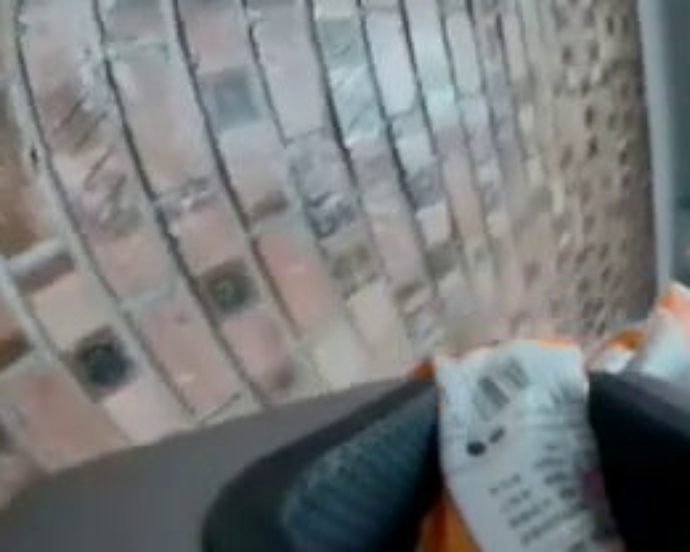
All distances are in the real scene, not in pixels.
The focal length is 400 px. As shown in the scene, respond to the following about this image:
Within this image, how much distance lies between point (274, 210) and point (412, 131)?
0.585 feet

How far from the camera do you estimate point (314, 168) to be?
1.234 feet

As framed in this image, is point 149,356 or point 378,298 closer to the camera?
point 149,356

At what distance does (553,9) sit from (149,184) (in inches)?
25.25

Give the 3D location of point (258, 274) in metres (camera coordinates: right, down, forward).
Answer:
(-0.076, 0.000, 0.375)

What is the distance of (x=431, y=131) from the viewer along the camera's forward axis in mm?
439

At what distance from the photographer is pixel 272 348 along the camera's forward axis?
1.311 ft

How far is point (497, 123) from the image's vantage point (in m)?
0.50

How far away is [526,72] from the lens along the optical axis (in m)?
0.51

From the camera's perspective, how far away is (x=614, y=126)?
27.67 inches

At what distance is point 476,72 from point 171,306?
431mm

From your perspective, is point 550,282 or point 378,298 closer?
point 378,298

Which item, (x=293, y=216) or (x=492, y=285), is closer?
(x=293, y=216)

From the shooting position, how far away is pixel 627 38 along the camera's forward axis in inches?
26.47

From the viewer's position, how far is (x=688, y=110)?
1.05 m

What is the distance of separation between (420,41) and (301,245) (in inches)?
10.27

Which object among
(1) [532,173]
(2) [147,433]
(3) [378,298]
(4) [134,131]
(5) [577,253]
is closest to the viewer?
(4) [134,131]

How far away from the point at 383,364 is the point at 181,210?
0.28 meters

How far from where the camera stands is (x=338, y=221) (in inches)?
15.93

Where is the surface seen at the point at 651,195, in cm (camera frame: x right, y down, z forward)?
(88.3, -20.9, 92.0)

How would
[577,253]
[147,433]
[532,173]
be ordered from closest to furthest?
[147,433] < [532,173] < [577,253]

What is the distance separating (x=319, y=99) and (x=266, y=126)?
58 mm

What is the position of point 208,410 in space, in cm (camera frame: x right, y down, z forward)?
(-12.5, 12.1, 37.9)
